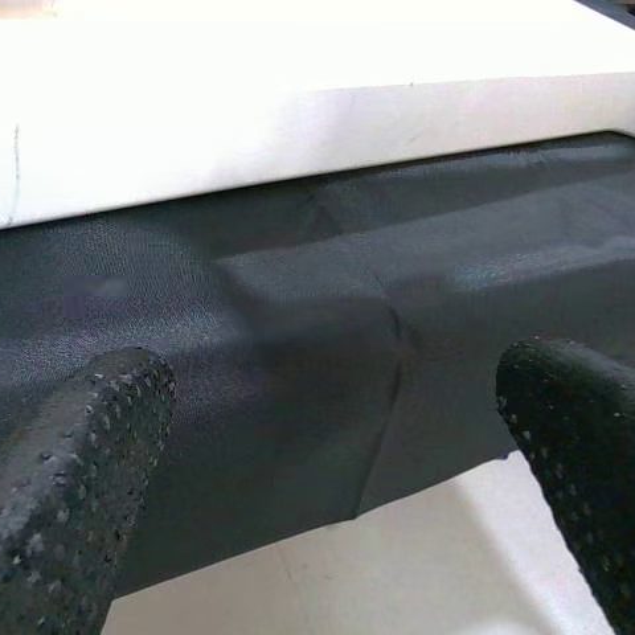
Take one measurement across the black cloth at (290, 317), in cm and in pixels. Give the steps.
Actual size ≈ 12.8 cm
Edge pixels: (268, 186), (326, 523)
Size in pixels = √((326 - 268)² + (523 - 186)²) = 342 px
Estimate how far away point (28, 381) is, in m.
0.126
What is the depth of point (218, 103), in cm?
15.4
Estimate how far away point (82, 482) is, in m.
0.064
